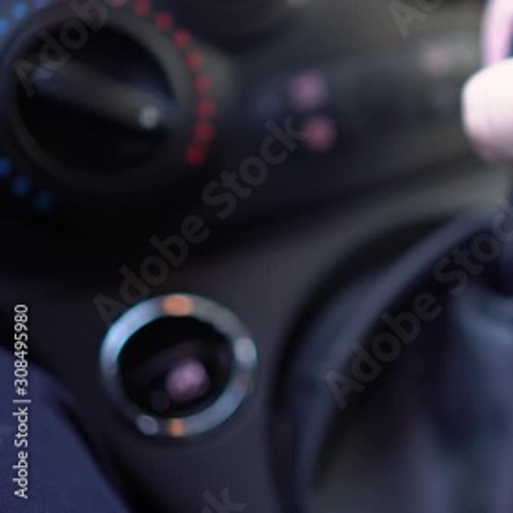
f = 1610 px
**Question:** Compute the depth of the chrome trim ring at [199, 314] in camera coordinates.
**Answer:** 46.3 centimeters

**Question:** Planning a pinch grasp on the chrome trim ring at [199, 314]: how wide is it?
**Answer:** 4.4 centimeters

